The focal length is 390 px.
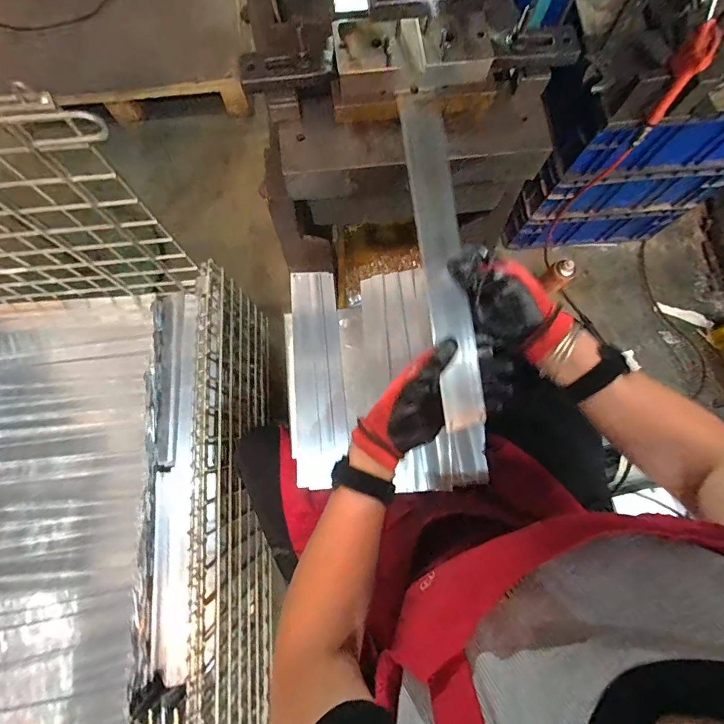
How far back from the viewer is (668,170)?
3.074 feet

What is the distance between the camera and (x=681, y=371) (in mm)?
1188

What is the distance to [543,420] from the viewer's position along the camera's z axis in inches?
20.41

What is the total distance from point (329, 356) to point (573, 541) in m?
0.416

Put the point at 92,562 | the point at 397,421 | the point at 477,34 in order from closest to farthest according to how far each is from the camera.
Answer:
1. the point at 397,421
2. the point at 477,34
3. the point at 92,562

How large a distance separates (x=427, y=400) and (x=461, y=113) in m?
0.397

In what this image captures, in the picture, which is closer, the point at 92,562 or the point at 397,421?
the point at 397,421

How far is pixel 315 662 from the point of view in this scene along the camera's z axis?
0.999 ft

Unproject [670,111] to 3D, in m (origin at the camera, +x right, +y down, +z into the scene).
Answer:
(0.573, -0.465, 0.731)

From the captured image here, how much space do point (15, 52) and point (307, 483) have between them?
1586mm

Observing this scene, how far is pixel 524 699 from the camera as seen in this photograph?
7.43 inches

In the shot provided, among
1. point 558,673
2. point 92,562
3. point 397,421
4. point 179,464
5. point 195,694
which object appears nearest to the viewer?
point 558,673

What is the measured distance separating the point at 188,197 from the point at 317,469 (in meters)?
1.080

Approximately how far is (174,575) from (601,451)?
71.3 cm

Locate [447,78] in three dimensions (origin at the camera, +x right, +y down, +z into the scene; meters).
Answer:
(0.106, -0.355, 0.491)

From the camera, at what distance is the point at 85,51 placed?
1.209 m

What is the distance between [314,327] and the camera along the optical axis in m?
0.621

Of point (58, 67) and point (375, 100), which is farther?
point (58, 67)

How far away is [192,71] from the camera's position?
4.065ft

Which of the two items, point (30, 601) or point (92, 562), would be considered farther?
point (92, 562)

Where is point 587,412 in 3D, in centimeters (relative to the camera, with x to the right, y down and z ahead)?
(23.3, 5.2, 40.7)

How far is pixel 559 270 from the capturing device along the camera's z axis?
1.061m

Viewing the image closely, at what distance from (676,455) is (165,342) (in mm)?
803
